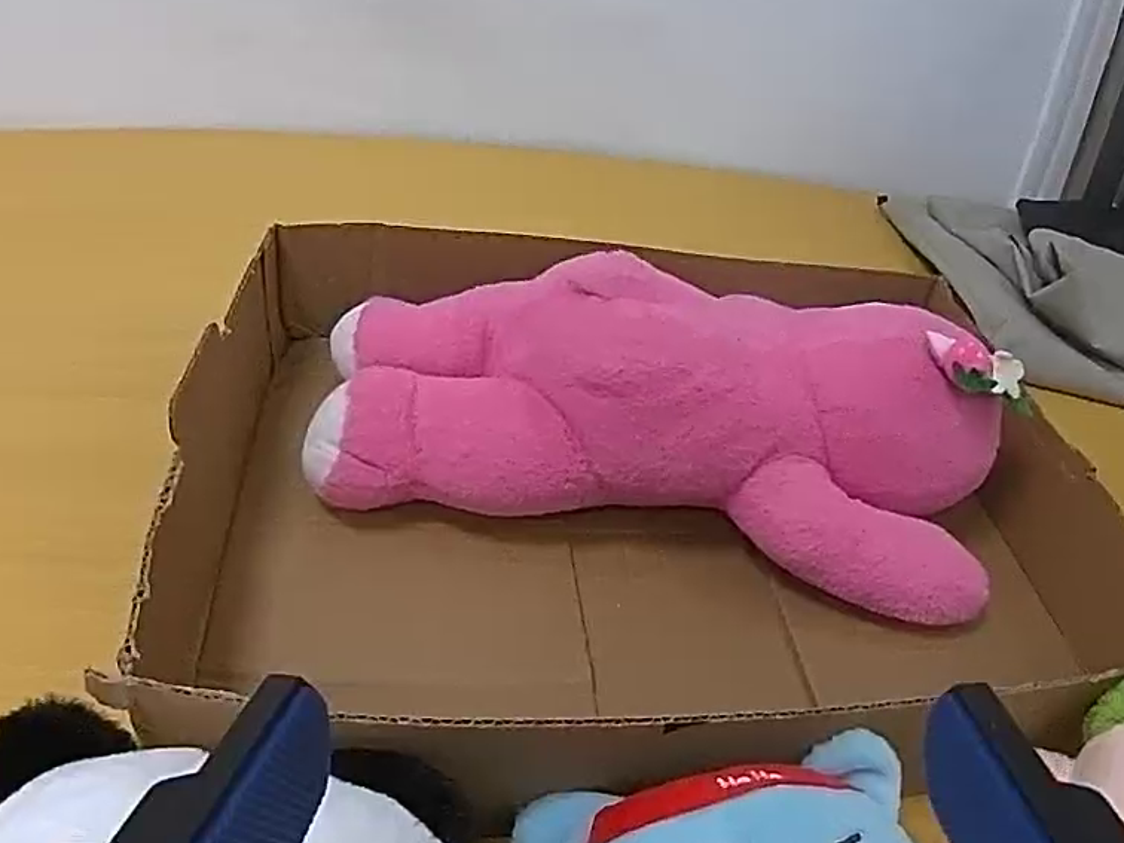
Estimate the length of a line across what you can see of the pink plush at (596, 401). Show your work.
Physical size ≈ 34.7 cm
Edges: (333, 349), (983, 478)
Size in pixels = √((983 − 333)² + (478 − 349)²) = 663 px
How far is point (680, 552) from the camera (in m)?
0.459
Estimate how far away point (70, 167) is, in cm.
69.3
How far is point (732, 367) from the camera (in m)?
0.433
